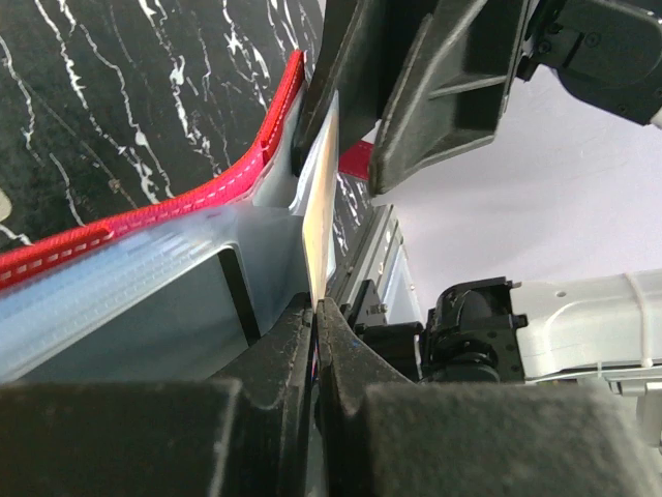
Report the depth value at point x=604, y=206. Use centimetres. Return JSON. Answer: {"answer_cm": 58.3}
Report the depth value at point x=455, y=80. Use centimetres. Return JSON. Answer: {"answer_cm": 16.0}
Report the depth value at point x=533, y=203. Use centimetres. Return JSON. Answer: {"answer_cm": 60.7}
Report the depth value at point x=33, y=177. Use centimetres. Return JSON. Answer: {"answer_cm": 15.9}
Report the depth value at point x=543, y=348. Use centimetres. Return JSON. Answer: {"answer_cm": 33.3}
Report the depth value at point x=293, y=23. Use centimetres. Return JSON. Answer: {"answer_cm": 42.9}
